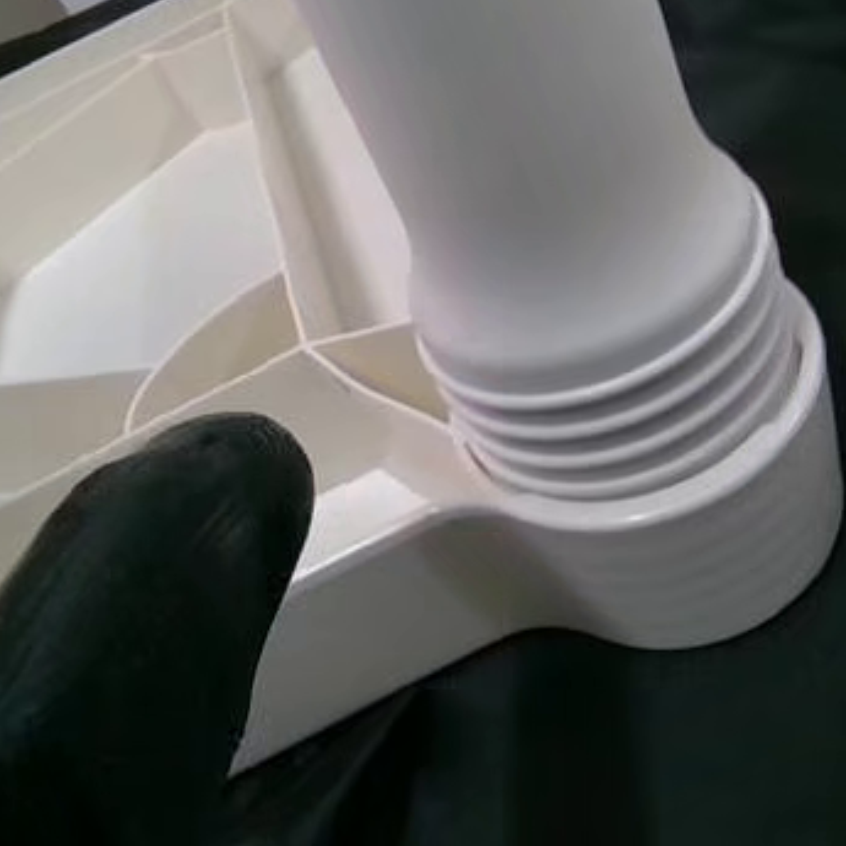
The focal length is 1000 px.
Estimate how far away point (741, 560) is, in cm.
14.2
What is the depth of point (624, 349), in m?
0.123
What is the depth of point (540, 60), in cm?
10.5
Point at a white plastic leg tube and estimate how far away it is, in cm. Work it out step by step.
Location: (614, 324)
Edge pixels: (395, 202), (679, 88)
Apparent size = √((679 − 395)² + (202 − 88)²) = 306 px
True size ≈ 3.7 cm
Depth = focal length × true size / apparent size = 1000 × 3.7 / 306 = 12.1 cm
